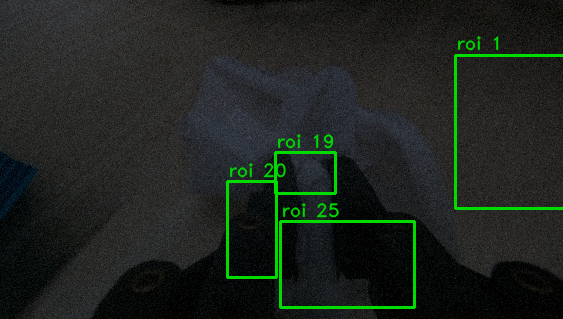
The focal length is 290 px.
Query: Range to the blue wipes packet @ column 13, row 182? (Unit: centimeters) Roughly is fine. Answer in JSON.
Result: {"estimate_cm": 7}
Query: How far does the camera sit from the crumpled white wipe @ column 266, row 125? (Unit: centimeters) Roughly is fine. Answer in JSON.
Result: {"estimate_cm": 10}
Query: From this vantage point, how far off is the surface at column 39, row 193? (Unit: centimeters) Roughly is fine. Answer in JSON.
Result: {"estimate_cm": 10}
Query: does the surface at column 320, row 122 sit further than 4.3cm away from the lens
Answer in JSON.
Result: {"estimate": true}
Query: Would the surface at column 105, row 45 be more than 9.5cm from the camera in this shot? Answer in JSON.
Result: {"estimate": true}
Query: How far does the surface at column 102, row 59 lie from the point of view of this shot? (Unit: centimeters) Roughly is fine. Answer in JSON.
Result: {"estimate_cm": 12}
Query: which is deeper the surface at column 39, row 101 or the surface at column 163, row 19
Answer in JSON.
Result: {"estimate": "surface at column 163, row 19"}
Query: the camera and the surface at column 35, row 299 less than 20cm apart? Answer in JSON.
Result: {"estimate": true}
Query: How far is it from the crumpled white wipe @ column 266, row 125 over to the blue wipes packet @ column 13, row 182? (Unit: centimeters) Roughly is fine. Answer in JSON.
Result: {"estimate_cm": 7}
